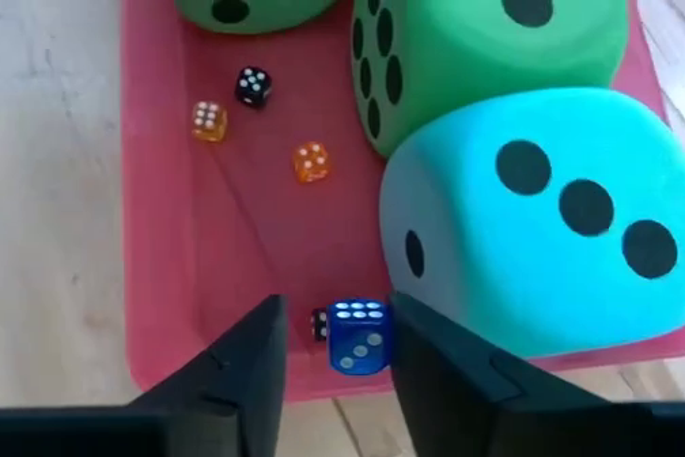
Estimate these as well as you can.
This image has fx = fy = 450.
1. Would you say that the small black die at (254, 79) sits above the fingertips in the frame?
yes
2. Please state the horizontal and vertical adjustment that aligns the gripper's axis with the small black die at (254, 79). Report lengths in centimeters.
left by 3.3 / up by 5.5
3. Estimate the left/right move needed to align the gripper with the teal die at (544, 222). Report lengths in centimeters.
right by 5.9
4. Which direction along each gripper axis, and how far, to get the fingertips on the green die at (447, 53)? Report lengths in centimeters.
right by 3.5 / up by 6.3 / forward by 5.4
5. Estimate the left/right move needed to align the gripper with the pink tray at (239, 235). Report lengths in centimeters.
left by 3.9
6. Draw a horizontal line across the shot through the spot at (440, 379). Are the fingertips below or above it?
above
